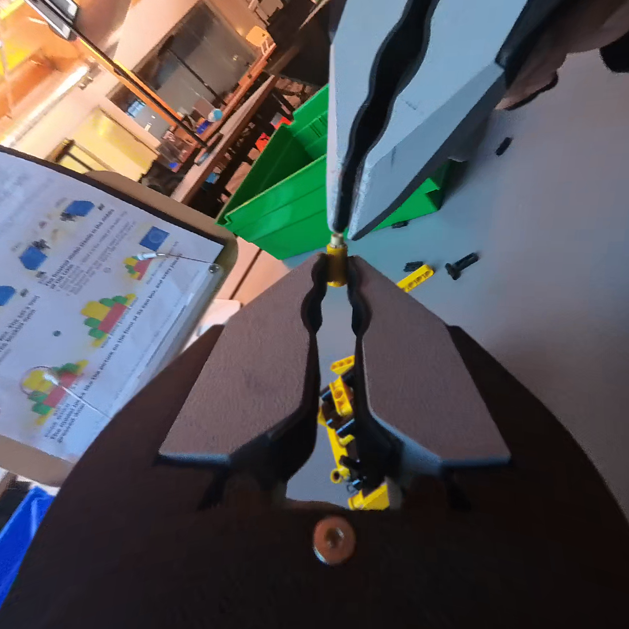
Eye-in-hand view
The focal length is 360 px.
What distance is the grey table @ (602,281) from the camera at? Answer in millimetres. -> 178 millimetres
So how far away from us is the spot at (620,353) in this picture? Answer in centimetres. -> 16 centimetres
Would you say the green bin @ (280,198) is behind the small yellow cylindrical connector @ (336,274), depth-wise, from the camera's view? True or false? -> true
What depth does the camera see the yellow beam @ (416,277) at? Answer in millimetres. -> 275 millimetres
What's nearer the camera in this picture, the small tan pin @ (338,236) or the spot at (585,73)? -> the small tan pin @ (338,236)
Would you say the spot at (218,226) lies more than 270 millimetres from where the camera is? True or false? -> true
